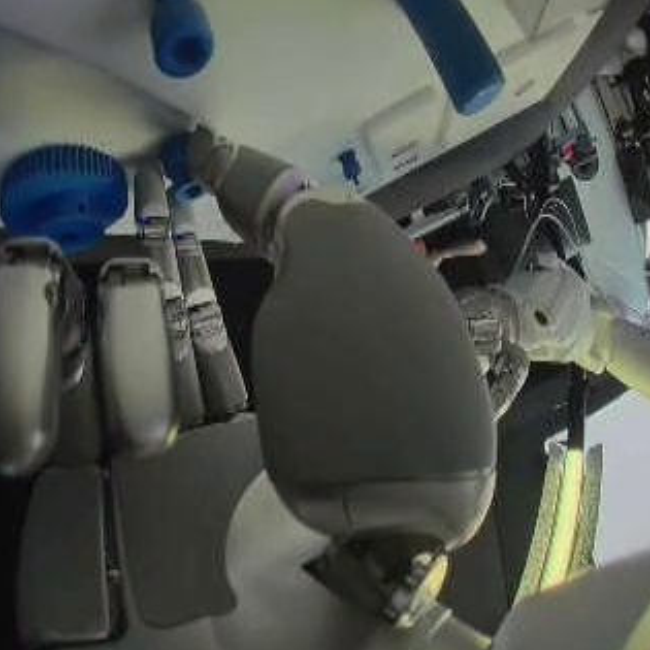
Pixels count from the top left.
* **additional distance the blue gear at x=65, y=190 beyond the short blue cylinder at x=184, y=29:** 0.032 m
* **more remote of the surface at x=184, y=133 and the surface at x=116, y=131:** the surface at x=184, y=133
* **the surface at x=139, y=27 z-depth:** 0.038 m
